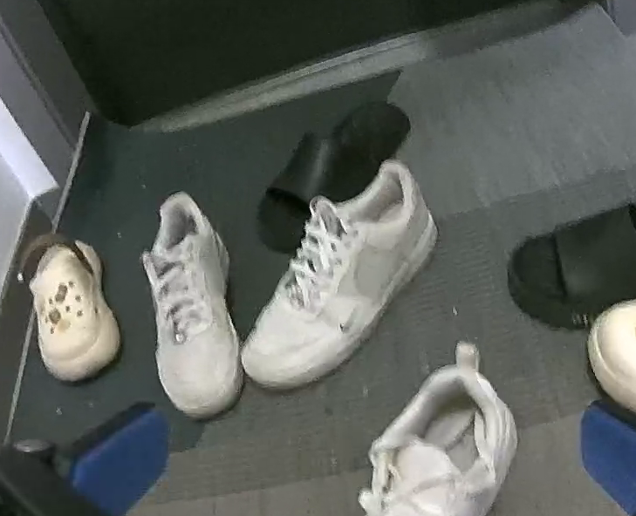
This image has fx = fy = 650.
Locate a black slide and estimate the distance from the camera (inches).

(x=618, y=268), 23.4 inches

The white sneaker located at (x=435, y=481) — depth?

Approx. 17.3 inches.

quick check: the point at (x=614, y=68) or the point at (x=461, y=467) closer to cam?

The point at (x=461, y=467).

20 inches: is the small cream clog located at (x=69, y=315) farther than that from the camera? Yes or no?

Yes.

